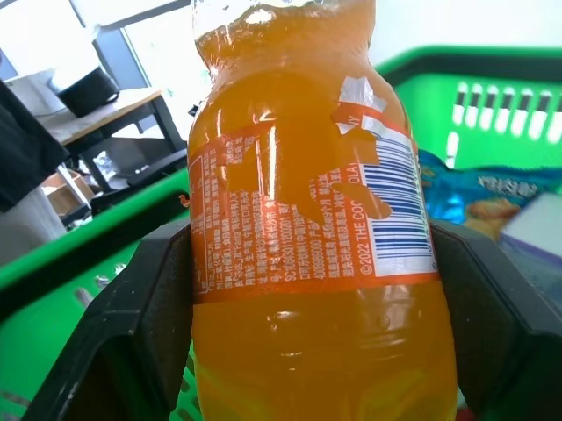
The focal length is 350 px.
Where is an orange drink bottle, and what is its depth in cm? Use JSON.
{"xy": [306, 174], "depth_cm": 7.3}
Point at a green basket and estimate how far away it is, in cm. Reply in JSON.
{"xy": [492, 78], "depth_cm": 26.9}
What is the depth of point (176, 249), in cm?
8.1
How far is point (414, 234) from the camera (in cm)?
7.7
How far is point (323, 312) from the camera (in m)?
0.067
